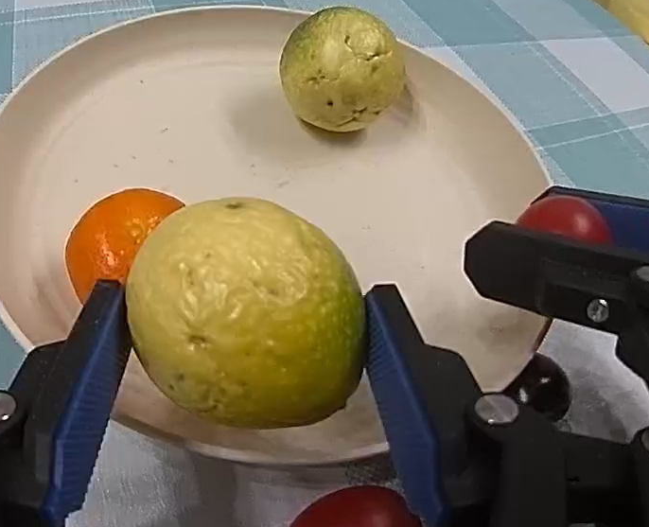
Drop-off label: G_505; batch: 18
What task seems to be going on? A gripper seems to be picking up or placing round fruit at a plate.
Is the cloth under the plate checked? Yes, it is.
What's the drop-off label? The drop-off label is G_505.
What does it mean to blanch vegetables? Boil briefly, then cool in ice water.
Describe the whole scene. A black and blue gripper holds a large yellow-green fruit over a cream plate on a checked cloth. An orange fruit and a smaller yellow-green one are also at the plate. Round red items and a dark one are near the edges of the view.
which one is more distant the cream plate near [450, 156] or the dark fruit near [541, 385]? The cream plate.
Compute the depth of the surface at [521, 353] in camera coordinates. 18 centimetres.
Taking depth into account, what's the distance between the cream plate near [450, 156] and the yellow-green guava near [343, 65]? 7 centimetres.
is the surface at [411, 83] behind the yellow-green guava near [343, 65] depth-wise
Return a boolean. True
